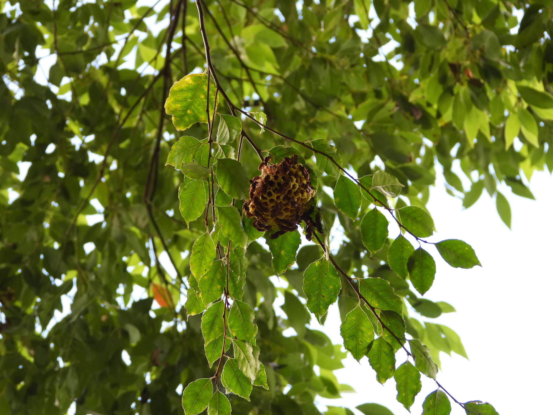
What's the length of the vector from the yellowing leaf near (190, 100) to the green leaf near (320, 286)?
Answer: Approximately 0.219 metres.
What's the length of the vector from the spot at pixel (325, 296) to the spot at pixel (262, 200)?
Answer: Approximately 0.114 metres.
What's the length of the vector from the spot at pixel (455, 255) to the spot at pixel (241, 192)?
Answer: Approximately 0.231 metres.
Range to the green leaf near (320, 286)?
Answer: Approximately 0.727 metres.
